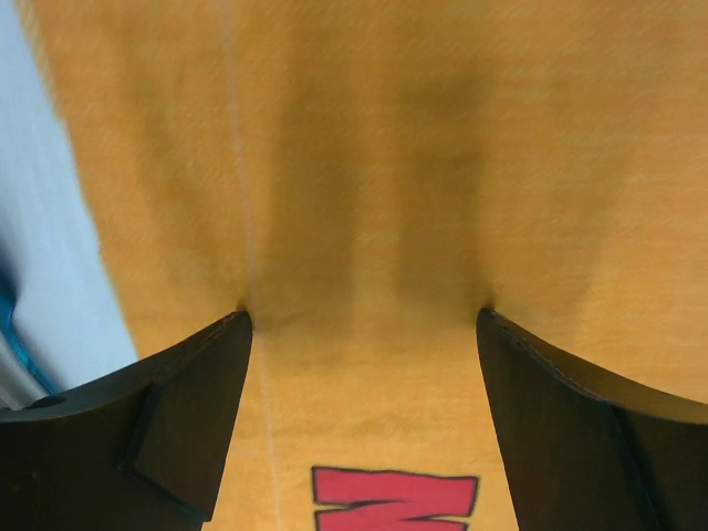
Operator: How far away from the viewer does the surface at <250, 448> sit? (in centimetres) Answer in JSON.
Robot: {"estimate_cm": 18.5}
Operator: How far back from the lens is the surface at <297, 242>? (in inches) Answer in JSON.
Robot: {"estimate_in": 5.3}
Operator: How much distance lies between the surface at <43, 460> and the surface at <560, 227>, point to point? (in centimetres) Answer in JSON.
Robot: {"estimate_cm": 13.1}
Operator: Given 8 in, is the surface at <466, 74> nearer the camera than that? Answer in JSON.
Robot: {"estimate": true}
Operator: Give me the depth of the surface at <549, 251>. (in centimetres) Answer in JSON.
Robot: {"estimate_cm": 13.3}
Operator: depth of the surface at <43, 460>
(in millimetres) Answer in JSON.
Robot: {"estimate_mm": 55}
